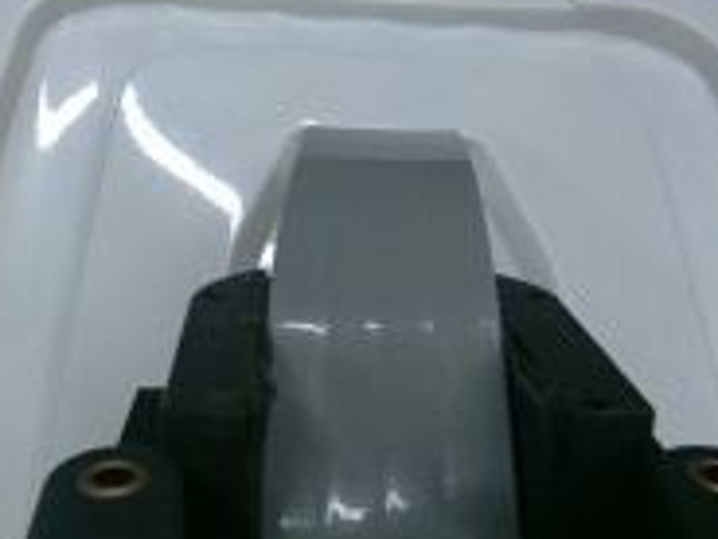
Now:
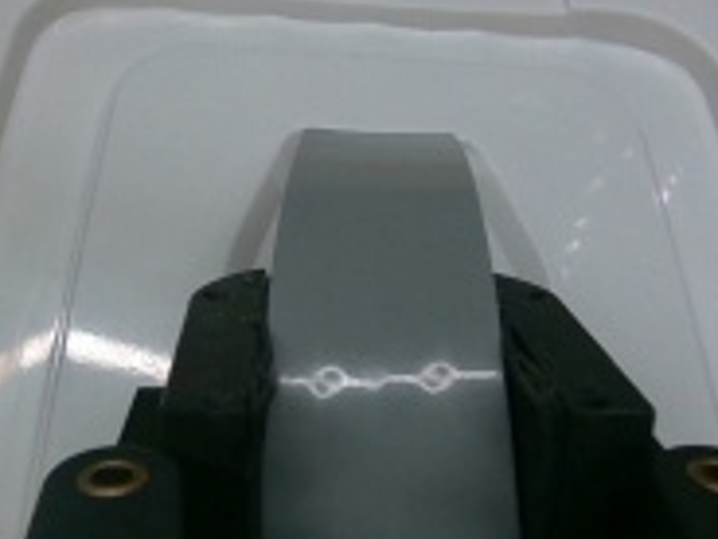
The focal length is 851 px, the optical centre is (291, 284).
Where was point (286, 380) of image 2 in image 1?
moved
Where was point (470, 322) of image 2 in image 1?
moved
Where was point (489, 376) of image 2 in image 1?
moved
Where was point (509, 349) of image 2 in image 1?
on the gripper
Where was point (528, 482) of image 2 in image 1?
on the gripper
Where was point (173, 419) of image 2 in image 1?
on the gripper
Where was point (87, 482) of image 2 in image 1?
on the gripper
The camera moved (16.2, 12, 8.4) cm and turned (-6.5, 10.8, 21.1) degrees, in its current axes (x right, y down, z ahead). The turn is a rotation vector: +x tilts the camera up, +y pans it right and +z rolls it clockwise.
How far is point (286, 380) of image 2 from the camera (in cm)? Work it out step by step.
Match in image 1: it moved, so can't triangulate
Depth ~ 8.5 cm
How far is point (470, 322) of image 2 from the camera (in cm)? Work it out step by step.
Match in image 1: it moved, so can't triangulate
Depth ~ 8.8 cm
